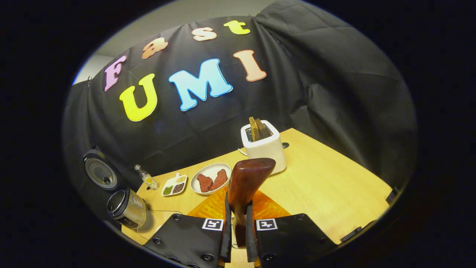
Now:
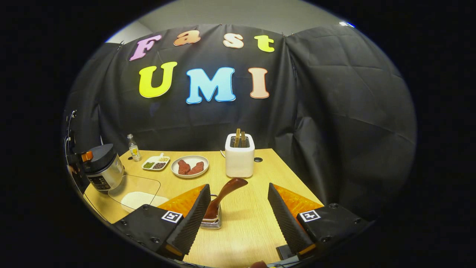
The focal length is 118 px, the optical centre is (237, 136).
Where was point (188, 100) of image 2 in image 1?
[182, 107]
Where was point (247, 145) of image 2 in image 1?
[270, 133]
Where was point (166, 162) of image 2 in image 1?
[185, 181]
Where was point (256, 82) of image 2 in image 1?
[247, 65]
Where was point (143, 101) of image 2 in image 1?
[136, 126]
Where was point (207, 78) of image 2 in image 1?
[193, 78]
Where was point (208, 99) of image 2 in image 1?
[203, 98]
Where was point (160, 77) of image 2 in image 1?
[143, 95]
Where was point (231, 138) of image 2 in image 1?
[246, 131]
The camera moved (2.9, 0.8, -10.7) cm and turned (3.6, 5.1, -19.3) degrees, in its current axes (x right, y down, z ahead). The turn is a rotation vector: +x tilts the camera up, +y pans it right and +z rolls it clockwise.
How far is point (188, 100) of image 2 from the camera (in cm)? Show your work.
In image 1: (182, 107)
Lens distortion: too large to triangulate
Estimated depth ≈ 78.3 cm
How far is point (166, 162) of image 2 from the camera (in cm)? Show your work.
In image 1: (185, 181)
Lens distortion: too large to triangulate
Estimated depth ≈ 58.5 cm
